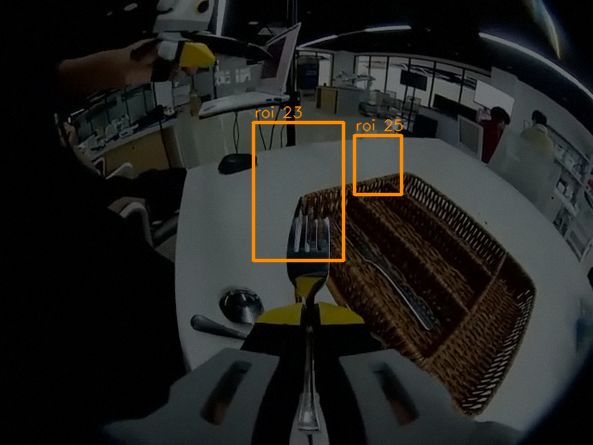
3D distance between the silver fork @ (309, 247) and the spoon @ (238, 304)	0.14 m
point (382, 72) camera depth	4.47 m
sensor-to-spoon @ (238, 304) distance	0.20 m
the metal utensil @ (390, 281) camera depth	0.22 m
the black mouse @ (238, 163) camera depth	0.44 m
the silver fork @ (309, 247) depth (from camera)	0.11 m
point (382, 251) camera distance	0.26 m
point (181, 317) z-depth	0.18 m
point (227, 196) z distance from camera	0.37 m
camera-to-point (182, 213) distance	0.33 m
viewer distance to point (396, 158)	0.54 m
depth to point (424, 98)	3.77 m
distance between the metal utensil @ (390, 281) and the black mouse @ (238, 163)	0.41 m
